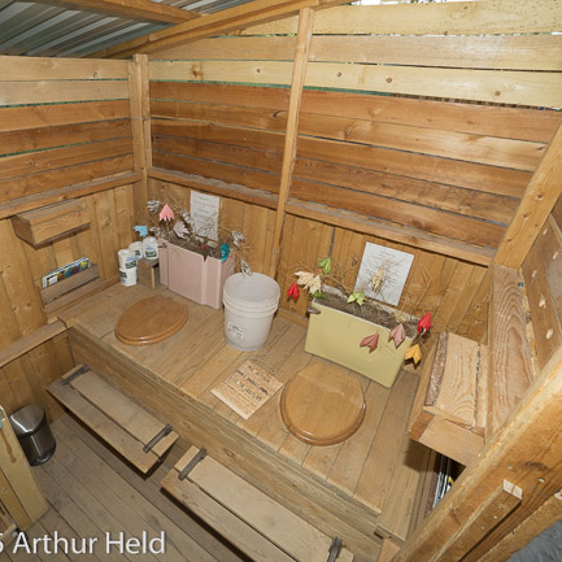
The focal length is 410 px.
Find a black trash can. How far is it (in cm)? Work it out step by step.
Position in the image: (34, 434)
Edge pixels: (25, 406), (43, 461)
Size in pixels = √((43 − 25)² + (461 − 406)²) = 58 px
Real size ≈ 30.3 cm
Depth = focal length × real size / size in pixels = 410 × 30.3 / 58 = 214.2 cm
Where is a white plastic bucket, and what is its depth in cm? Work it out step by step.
Position in the image: (249, 309)
Edge pixels: (244, 351), (255, 273)
Size in pixels = √((255 − 244)² + (351 − 273)²) = 79 px
Real size ≈ 37.6 cm
Depth = focal length × real size / size in pixels = 410 × 37.6 / 79 = 195.1 cm
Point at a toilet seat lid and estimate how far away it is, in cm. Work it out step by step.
Position in the image: (322, 405)
Edge pixels: (282, 419), (362, 391)
Size in pixels = √((362 − 282)² + (419 − 391)²) = 85 px
Real size ≈ 35.6 cm
Depth = focal length × real size / size in pixels = 410 × 35.6 / 85 = 171.7 cm
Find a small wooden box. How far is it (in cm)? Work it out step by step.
Position in the image: (51, 221)
Edge pixels: (16, 231), (88, 212)
Size in pixels = √((88 − 16)² + (231 − 212)²) = 74 px
Real size ≈ 34.6 cm
Depth = focal length × real size / size in pixels = 410 × 34.6 / 74 = 191.7 cm
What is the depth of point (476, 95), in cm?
139.9
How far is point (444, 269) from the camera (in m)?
1.677
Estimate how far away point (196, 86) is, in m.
1.963
